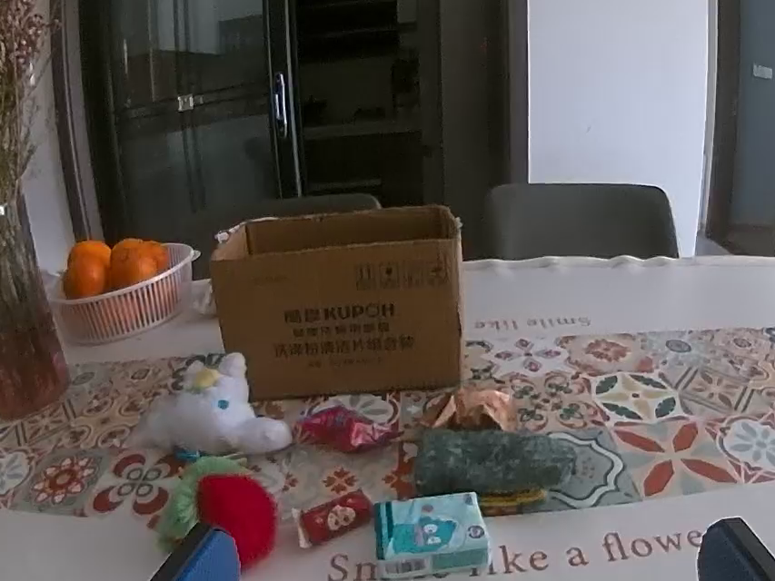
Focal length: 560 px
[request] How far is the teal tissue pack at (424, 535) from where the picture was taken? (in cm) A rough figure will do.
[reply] 35 centimetres
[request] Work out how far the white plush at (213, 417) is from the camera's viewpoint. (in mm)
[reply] 432 millimetres
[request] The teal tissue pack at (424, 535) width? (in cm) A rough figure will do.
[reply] 7 centimetres
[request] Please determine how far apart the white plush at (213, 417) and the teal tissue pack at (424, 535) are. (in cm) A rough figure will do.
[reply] 21 centimetres
